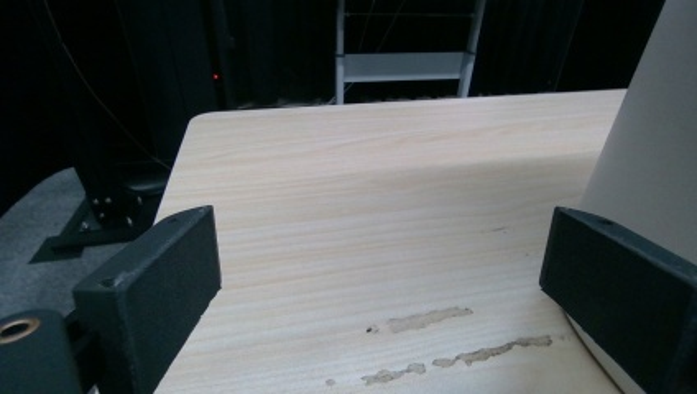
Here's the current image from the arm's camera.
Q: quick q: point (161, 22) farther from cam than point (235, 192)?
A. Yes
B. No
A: A
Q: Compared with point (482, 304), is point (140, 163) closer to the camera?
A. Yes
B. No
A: B
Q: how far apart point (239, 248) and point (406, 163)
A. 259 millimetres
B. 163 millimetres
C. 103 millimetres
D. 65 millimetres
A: B
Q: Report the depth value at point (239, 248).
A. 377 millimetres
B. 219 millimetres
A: B
